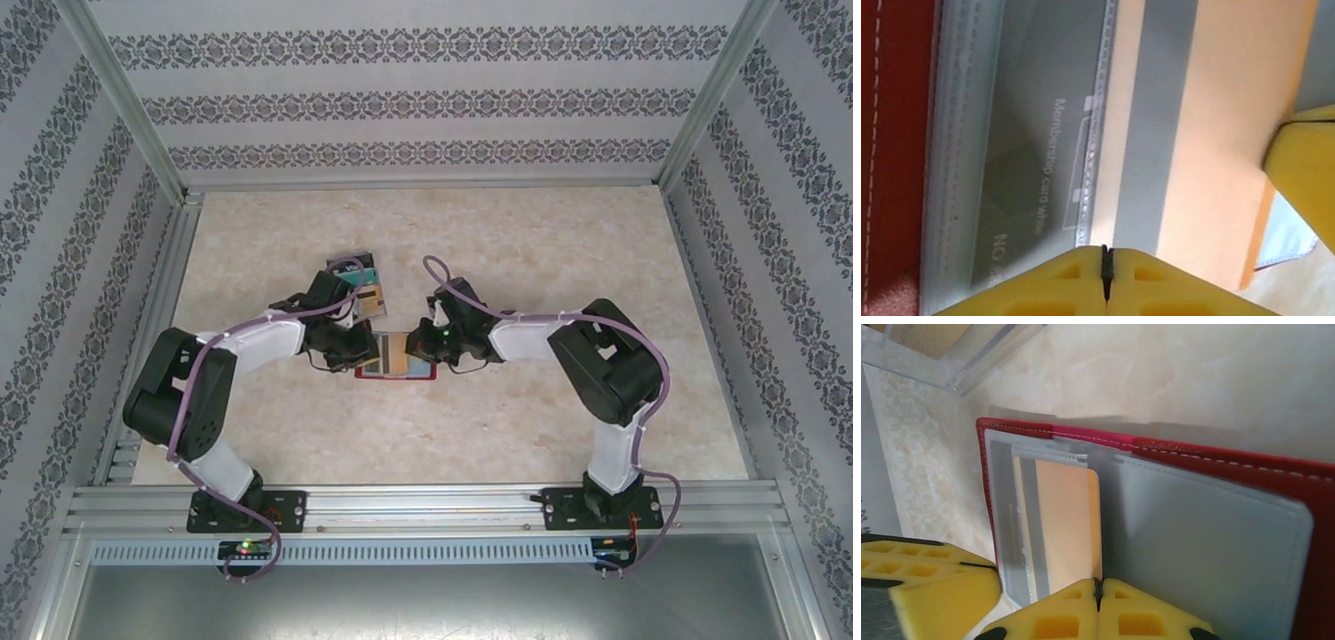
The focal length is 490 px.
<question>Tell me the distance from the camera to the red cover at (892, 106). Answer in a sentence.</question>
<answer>Along the camera's viewing axis, the red cover at (892, 106) is 8.2 cm out.</answer>
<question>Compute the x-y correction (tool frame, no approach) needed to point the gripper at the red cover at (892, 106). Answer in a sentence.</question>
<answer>The alignment correction needed for the red cover at (892, 106) in the tool frame is 3.7 cm left and 3.4 cm up.</answer>
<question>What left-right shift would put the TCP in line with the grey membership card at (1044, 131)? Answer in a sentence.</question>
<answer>Compared with the fingertips, the grey membership card at (1044, 131) sits off to the side by 1.2 cm left.</answer>
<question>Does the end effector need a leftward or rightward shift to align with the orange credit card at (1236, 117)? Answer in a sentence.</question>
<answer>The orange credit card at (1236, 117) is positioned to the gripper's right.</answer>
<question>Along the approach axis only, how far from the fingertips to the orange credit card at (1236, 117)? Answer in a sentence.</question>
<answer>Moving straight along its axis, the tool tip reaches the level of the orange credit card at (1236, 117) after 3.5 cm.</answer>
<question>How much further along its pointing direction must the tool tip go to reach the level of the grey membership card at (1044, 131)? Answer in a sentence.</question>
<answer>Moving straight along its axis, the tool tip reaches the level of the grey membership card at (1044, 131) after 1.0 cm.</answer>
